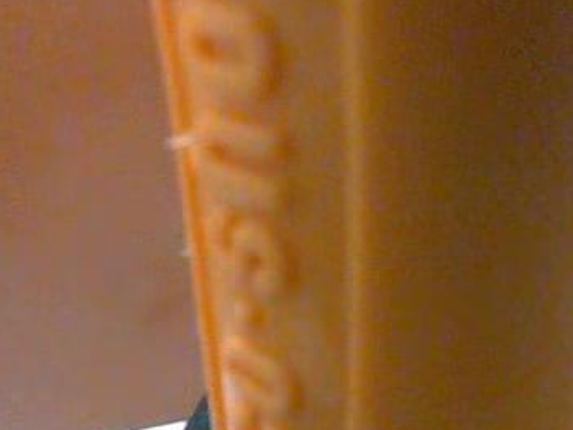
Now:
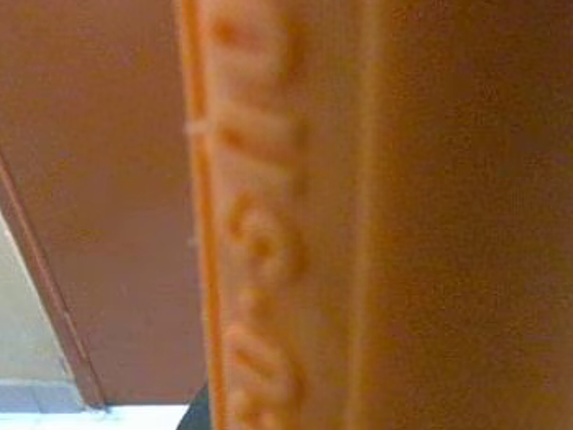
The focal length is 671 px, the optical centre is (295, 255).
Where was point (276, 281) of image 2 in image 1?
moved
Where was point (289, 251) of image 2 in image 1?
moved
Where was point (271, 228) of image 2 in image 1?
moved
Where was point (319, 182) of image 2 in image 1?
moved
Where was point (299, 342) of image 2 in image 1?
moved
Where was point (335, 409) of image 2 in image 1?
moved
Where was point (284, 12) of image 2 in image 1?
moved
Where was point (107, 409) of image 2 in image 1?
out of view
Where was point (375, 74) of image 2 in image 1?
moved
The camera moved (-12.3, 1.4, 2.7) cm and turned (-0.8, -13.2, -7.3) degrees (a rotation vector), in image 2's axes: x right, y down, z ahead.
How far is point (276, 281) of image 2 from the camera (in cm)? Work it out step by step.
Same point in image 1: it moved, so can't triangulate
Estimated depth ≈ 6.0 cm
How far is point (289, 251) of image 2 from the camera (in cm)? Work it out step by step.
Same point in image 1: it moved, so can't triangulate
Estimated depth ≈ 5.8 cm
